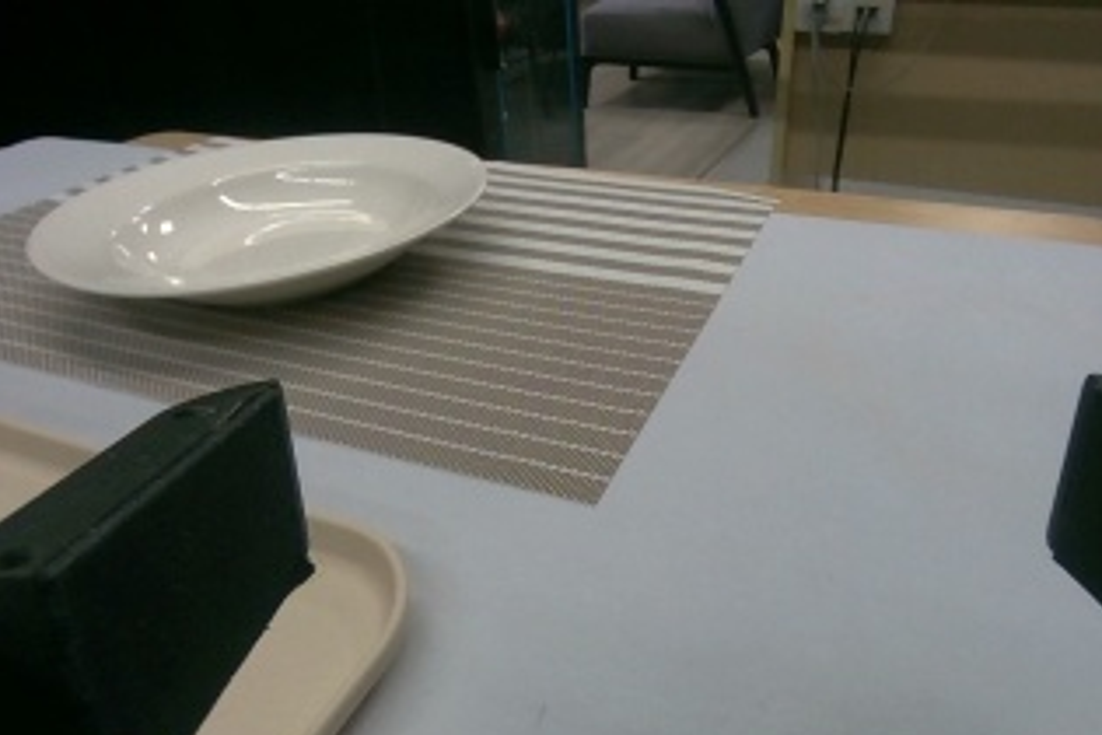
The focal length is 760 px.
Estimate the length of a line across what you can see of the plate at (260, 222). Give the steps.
True size ~ 19.8 cm
Edges: (29, 256), (479, 192)
Size in pixels = sqrt((479 - 29)**2 + (256 - 192)**2) = 455 px
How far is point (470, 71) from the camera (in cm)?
152.5
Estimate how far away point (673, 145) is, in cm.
290.6
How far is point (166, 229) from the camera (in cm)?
39.6
